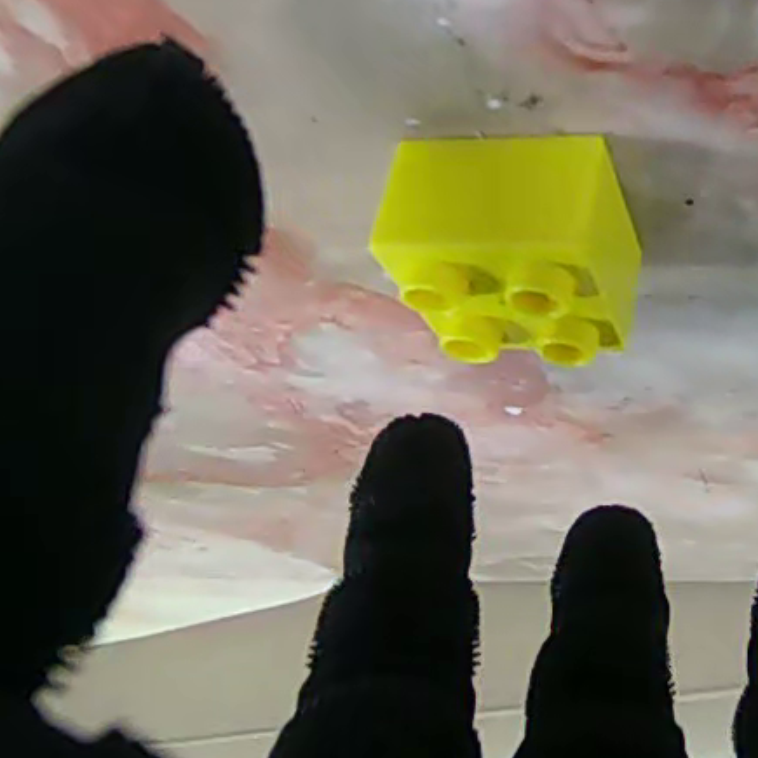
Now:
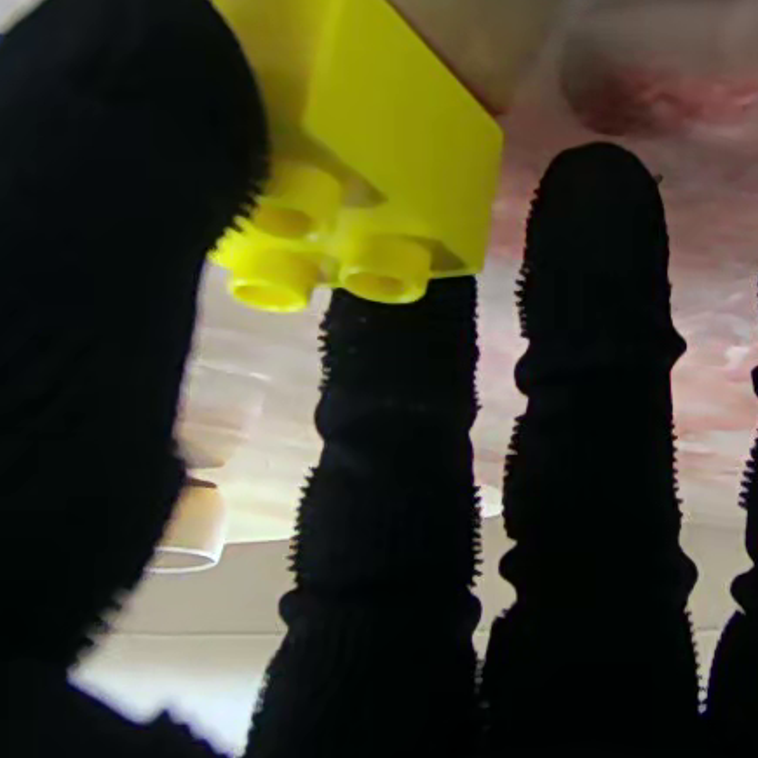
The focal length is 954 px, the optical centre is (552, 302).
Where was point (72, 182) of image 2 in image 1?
on the gripper
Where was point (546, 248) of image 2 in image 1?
moved
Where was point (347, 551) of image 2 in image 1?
moved
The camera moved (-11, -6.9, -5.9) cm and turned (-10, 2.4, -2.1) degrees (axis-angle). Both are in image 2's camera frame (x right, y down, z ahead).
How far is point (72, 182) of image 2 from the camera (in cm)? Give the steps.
In image 1: it moves with the camera, so can't triangulate
Depth by eye ≈ 6.4 cm
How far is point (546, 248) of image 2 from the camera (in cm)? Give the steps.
In image 1: it moved, so can't triangulate
Depth by eye ≈ 11.9 cm
